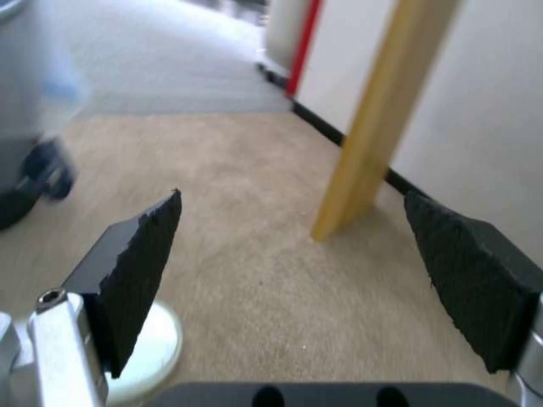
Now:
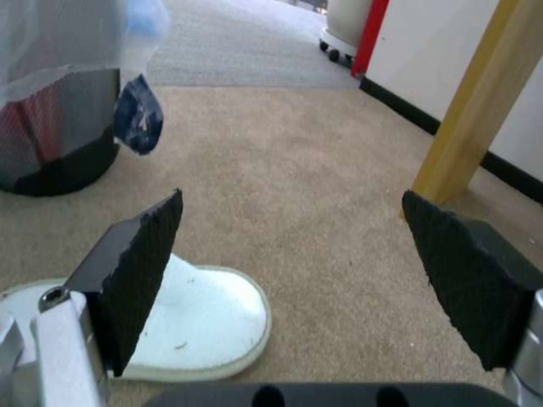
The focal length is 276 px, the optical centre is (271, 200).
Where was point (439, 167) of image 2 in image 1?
[338, 195]
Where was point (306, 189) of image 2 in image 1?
[228, 216]
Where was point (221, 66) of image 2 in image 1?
[155, 90]
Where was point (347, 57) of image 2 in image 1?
[282, 79]
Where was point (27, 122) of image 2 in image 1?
out of view
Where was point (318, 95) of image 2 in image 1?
[250, 119]
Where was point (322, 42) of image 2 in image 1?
[259, 63]
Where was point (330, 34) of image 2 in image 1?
[266, 56]
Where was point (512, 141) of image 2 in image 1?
[410, 163]
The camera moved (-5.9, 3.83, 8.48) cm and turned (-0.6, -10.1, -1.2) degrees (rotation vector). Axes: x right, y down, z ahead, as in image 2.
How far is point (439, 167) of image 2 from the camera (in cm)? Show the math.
Match in image 1: (338, 195)
Lens distortion: small, but non-square pixels can throw off triangulation
Depth by eye ≈ 55.3 cm
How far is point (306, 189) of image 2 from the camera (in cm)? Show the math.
Match in image 1: (228, 216)
Lens distortion: small
With the camera's turn undone = (228, 216) rotated by (0.6, 10.1, 1.2) degrees = (277, 213)
Shift in x = 277 − 306 = -29 px
Pixels from centre = 277 − 271 = 6 px
Depth = (focal length × move right − pixels from centre × move ahead) / shift = (276 × (-5.9) − 6 × 8.48) / (-29) = (-1628.4 − 50.88) / (-29) = -1679.28 / (-29) = 57.9 cm
